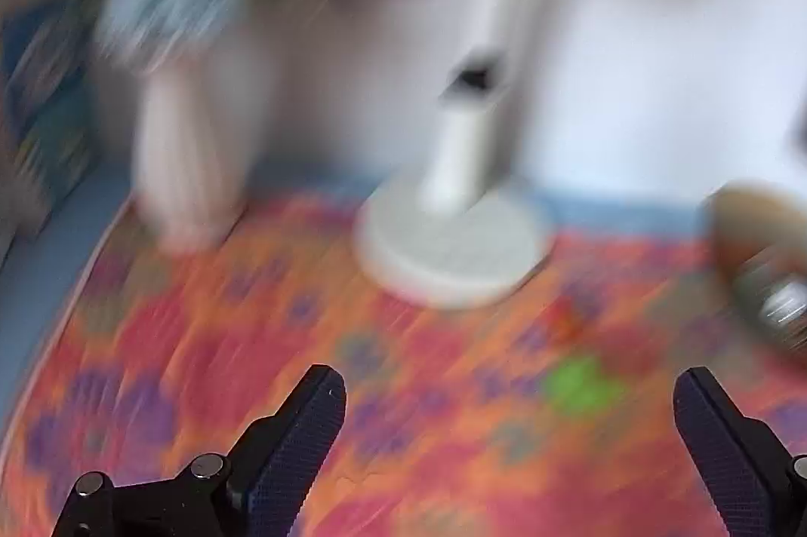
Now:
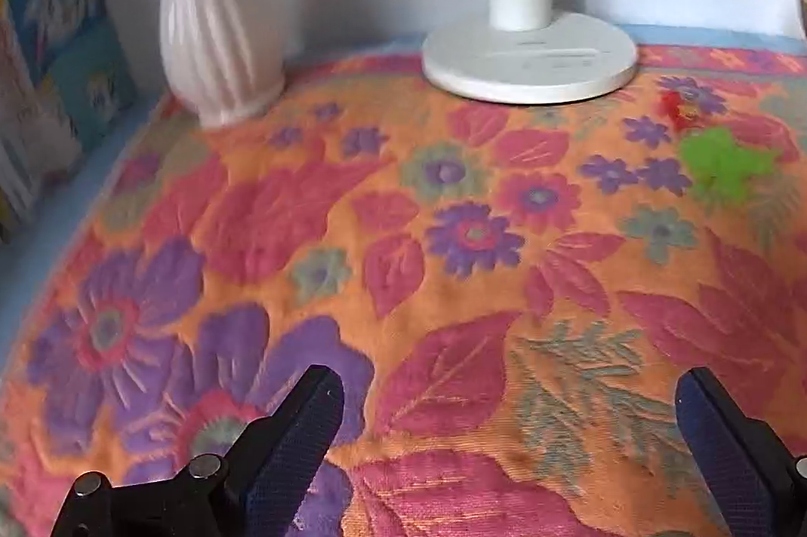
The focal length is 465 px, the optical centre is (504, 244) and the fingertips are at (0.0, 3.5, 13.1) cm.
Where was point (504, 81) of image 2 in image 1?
[427, 265]
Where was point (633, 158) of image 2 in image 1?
[511, 369]
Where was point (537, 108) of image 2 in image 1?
[444, 308]
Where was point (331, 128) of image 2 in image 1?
[279, 288]
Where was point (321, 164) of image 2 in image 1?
[270, 329]
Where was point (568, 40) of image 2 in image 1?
[488, 227]
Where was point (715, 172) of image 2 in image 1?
[574, 389]
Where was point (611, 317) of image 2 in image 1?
[465, 507]
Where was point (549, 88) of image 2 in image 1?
[463, 279]
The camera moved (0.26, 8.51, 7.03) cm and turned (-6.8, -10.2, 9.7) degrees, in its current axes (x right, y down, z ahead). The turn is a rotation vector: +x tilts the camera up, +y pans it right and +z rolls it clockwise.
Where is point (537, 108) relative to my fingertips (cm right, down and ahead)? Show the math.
Match in image 1: (444, 308)
Lens distortion: small
Corrected for the turn = (444, 308) rotated by (6.8, 10.2, -9.7) degrees = (534, 254)
Disparity in y = 254 - 108 = 146 px
Pixels from centre = 254 - 244 = 10 px
Depth = (focal length * move down - pixels from centre * move ahead) / disparity = (465 * 8.51 - 10 * 7.03) / 146 = (3957.15 - 70.3) / 146 = 3886.85 / 146 = 26.6 cm
Right of the camera: about 1.9 cm
Down from the camera: about -8.0 cm
Offset = (right, down, depth) - fingertips = (1.9, -8.0, 26.6) - (0.0, 3.5, 13.1) = (1.9, -11.5, 13.5) cm
Between the fingers? no
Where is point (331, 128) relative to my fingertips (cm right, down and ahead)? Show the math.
Match in image 1: (279, 288)
Lens distortion: too large to triangulate
Depth by eye: about 25.5 cm
Right of the camera: about -10.2 cm
Down from the camera: about -6.8 cm
Offset = (right, down, depth) - fingertips = (-10.2, -6.8, 25.5) - (0.0, 3.5, 13.1) = (-10.2, -10.3, 12.4) cm
Between the fingers? no
